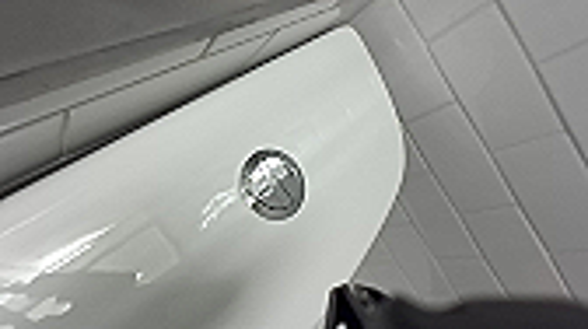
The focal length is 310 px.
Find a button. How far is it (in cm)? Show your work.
Position in the image: (271, 183)
Opposite edges: (271, 148), (271, 218)
Size in pixels = 218 − 148 = 70 px
Actual size ≈ 5.7 cm
Depth = focal length × actual size / size in pixels = 310 × 5.7 / 70 = 25.2 cm
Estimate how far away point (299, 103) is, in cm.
28.9
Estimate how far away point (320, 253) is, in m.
0.257
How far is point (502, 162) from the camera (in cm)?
37.8
